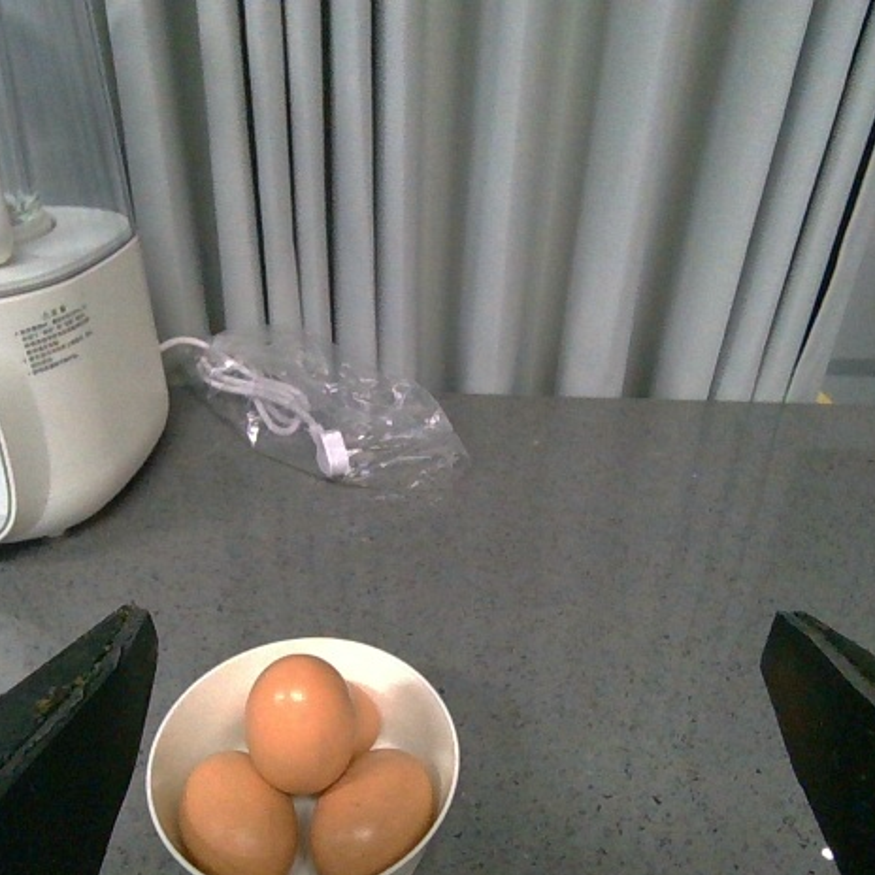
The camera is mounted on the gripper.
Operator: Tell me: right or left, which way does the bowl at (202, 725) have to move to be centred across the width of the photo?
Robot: Right
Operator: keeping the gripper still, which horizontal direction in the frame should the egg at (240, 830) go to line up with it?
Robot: Right
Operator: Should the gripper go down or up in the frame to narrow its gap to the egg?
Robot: Down
